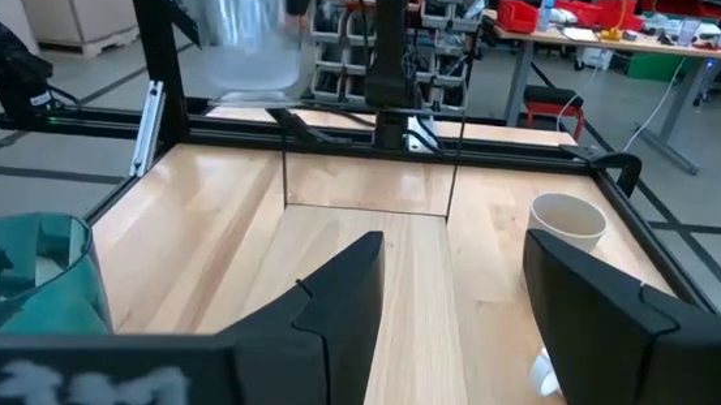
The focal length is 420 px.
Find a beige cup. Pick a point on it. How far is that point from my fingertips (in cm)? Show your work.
Where the fingertips would meet: pixel (453, 247), depth ≈ 10.9 cm
Beige cup: pixel (565, 216), depth ≈ 47.6 cm
Ahead = object depth - fingertip depth = 47.6 - 10.9 = 36.7 cm
Right of the fingertips ≈ 16.2 cm
Down from the fingertips ≈ 2.9 cm
Straight-line distance = sqrt(ahead^2 + right^2 + down^2) = sqrt(36.7^2 + 16.2^2 + 2.9^2) = 40.2 cm
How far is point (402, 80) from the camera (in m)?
0.63
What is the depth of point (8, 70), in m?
0.63
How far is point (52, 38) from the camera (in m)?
3.09
